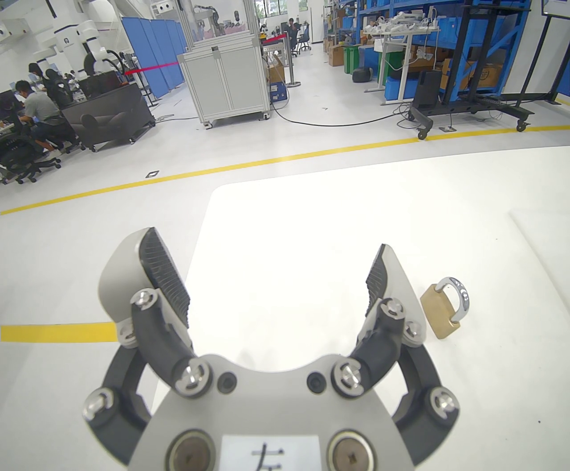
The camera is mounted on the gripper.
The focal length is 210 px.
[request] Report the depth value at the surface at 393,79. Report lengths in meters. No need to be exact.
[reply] 2.6
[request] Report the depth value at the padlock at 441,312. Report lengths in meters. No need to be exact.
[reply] 0.2
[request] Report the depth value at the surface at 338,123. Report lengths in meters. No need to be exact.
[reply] 2.4
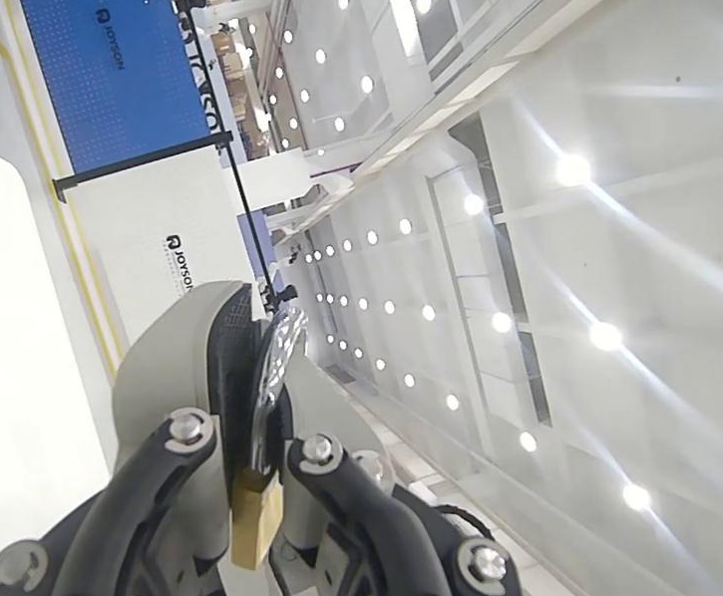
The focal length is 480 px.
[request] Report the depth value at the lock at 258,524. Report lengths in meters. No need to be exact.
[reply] 0.1
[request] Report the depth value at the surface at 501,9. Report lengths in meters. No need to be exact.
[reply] 5.5
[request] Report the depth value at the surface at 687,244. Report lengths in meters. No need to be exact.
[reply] 4.8
